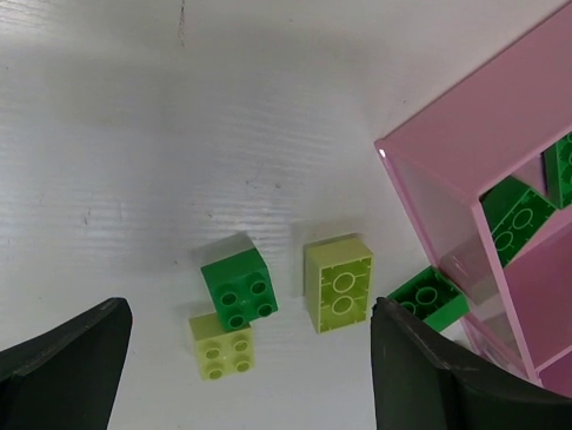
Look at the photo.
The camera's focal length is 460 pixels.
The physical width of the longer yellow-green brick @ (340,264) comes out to 3.6 cm.
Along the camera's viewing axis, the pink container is 27.9 cm out.
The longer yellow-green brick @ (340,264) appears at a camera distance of 24.3 cm.
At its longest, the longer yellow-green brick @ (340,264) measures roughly 5.1 cm.
